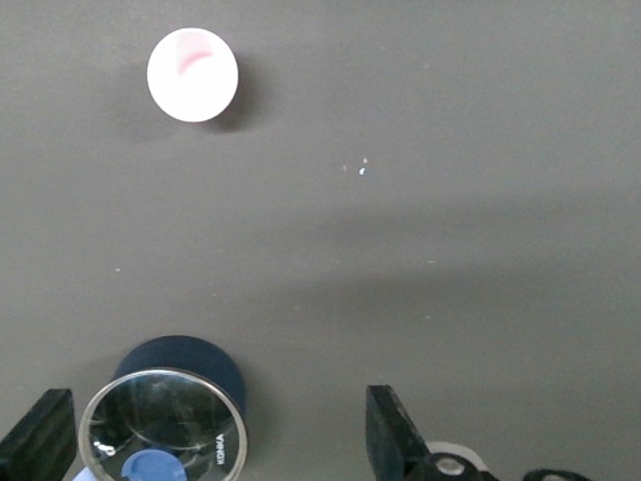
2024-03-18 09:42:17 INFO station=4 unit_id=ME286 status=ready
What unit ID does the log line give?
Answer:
ME286
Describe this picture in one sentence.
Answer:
A plain grey surface seen from above holds a round white object near the top left, while a clear-topped container with a dark blue body sits near a black gripper at the bottom.
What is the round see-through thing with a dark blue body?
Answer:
A cup or jar-like container
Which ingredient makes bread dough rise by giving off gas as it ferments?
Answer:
Yeast
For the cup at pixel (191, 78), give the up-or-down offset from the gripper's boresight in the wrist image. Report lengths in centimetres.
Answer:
18.0 centimeters up
